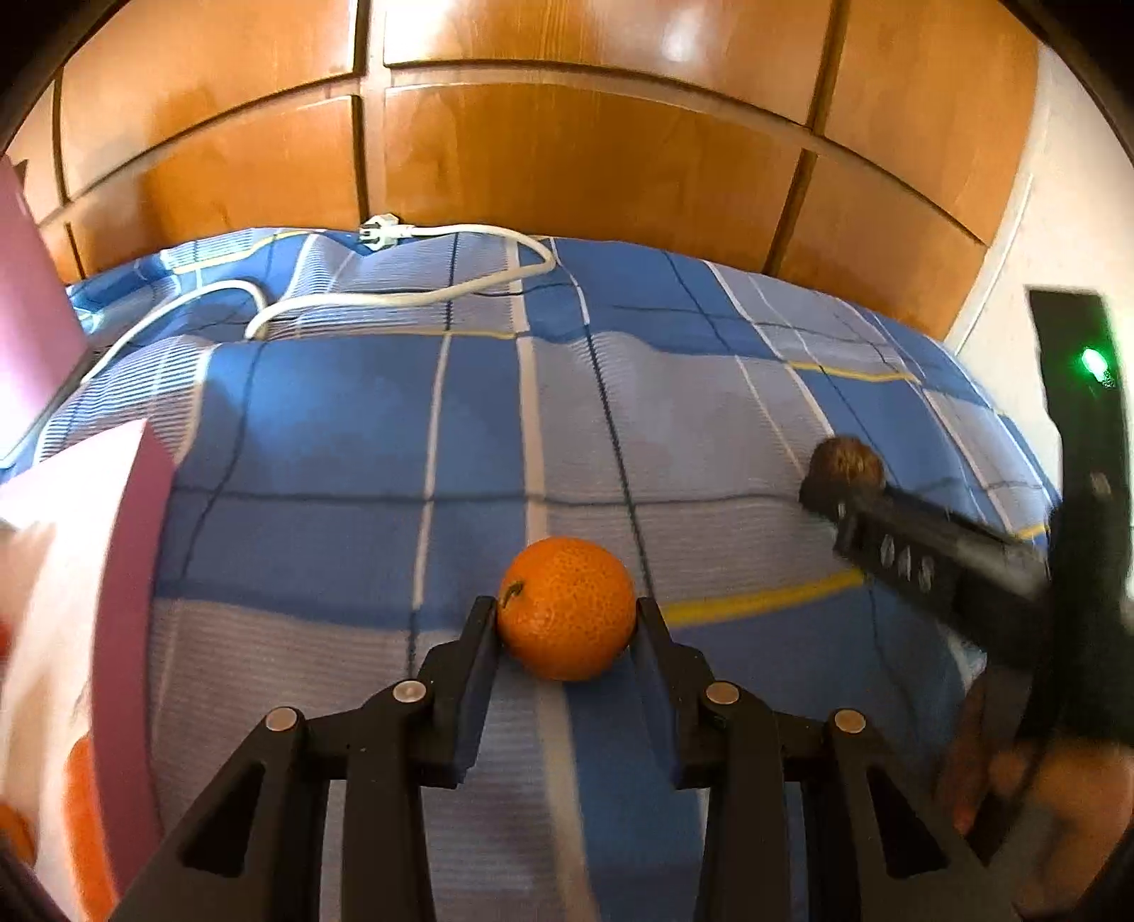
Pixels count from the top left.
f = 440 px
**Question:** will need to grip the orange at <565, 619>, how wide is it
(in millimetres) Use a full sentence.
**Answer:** The real-world width of the orange at <565, 619> is close to 33 millimetres.

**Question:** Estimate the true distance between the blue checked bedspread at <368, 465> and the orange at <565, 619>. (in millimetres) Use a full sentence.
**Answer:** The direct distance between the blue checked bedspread at <368, 465> and the orange at <565, 619> works out to 105 millimetres.

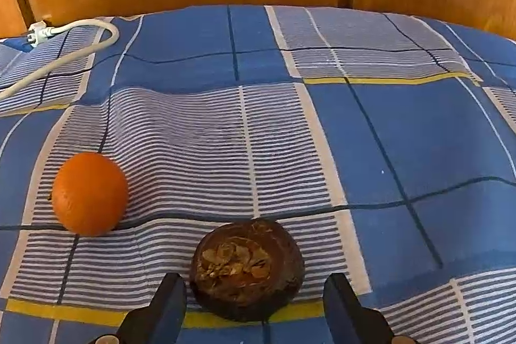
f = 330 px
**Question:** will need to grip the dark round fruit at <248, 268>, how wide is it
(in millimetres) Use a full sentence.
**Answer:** The real-world width of the dark round fruit at <248, 268> is close to 42 millimetres.

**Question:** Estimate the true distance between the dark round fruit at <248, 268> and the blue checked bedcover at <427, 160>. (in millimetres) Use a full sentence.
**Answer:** The direct distance between the dark round fruit at <248, 268> and the blue checked bedcover at <427, 160> works out to 126 millimetres.

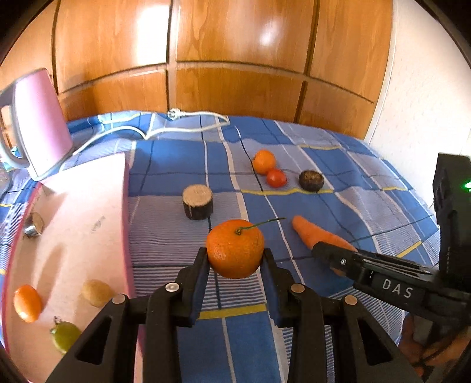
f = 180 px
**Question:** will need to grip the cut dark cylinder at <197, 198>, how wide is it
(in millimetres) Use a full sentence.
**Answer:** The real-world width of the cut dark cylinder at <197, 198> is close to 32 millimetres.

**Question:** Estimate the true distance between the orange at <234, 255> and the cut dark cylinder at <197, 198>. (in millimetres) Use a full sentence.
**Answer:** The direct distance between the orange at <234, 255> and the cut dark cylinder at <197, 198> works out to 109 millimetres.

